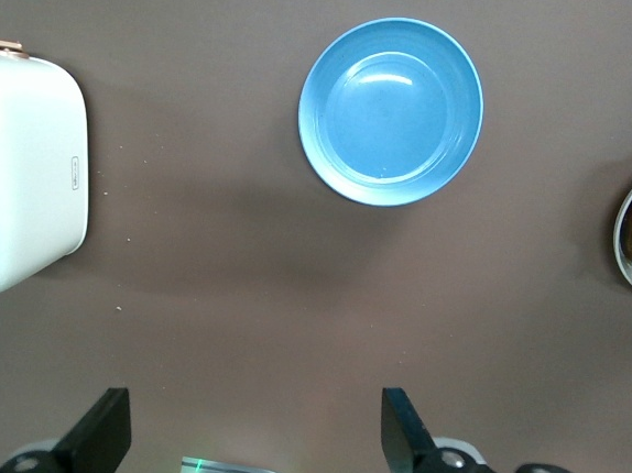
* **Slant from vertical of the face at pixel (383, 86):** 89°
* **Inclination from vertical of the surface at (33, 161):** 1°
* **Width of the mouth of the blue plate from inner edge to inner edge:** 18.3 centimetres
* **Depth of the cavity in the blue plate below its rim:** 2.2 centimetres
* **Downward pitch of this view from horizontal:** 72°
